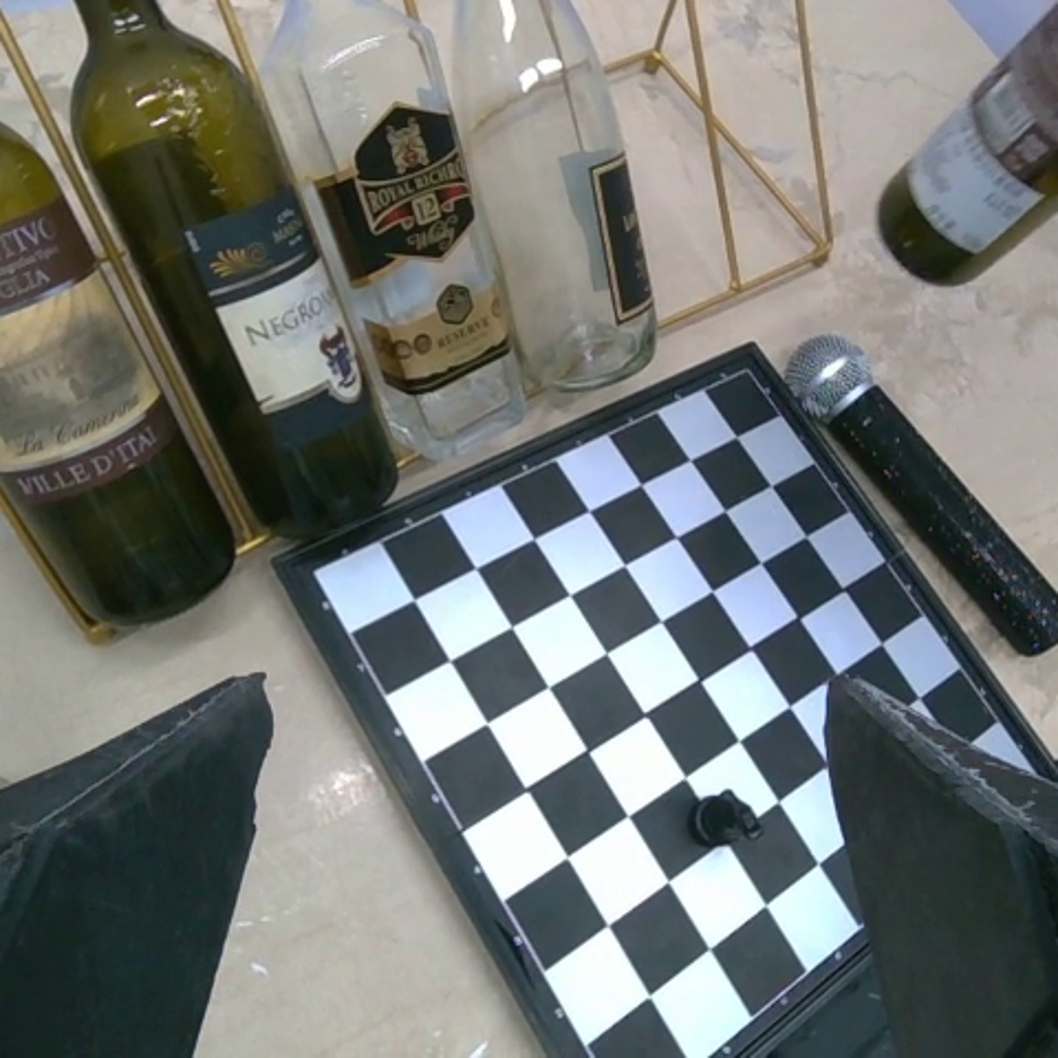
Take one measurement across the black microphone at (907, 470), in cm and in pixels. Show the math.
Actual size ≈ 22.8 cm
Endpoints: (805, 344), (1051, 647)
Size in pixels = √((1051 − 805)² + (647 − 344)²) = 390 px
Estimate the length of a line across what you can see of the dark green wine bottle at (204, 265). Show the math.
Actual size ≈ 6.9 cm
Endpoints: (149, 291), (304, 218)
Size in pixels = √((304 − 149)² + (291 − 218)²) = 171 px
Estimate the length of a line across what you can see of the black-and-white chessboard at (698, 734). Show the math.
Actual size ≈ 30.9 cm
Endpoints: (533, 446), (841, 981)
Size in pixels = √((841 − 533)² + (981 − 446)²) = 617 px
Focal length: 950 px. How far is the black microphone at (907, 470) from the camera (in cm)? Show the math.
Distance from the camera = focal length × actual size ÷ size in pixels = 950 × 22.8 ÷ 390 = 55.5 cm
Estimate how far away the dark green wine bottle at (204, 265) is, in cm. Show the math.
Distance from the camera = focal length × actual size ÷ size in pixels = 950 × 6.9 ÷ 171 = 38.3 cm
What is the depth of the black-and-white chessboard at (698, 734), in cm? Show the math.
Distance from the camera = focal length × actual size ÷ size in pixels = 950 × 30.9 ÷ 617 = 47.6 cm
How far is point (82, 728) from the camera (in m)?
0.424
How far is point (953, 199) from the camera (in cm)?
47.0
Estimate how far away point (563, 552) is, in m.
0.497
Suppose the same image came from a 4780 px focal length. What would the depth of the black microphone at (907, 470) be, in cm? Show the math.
Distance from the camera = focal length × actual size ÷ size in pixels = 4780 × 22.8 ÷ 390 = 279.4 cm
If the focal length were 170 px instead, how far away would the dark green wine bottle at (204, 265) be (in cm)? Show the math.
Distance from the camera = focal length × actual size ÷ size in pixels = 170 × 6.9 ÷ 171 = 6.9 cm
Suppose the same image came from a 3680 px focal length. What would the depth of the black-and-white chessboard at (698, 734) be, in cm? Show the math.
Distance from the camera = focal length × actual size ÷ size in pixels = 3680 × 30.9 ÷ 617 = 184.3 cm
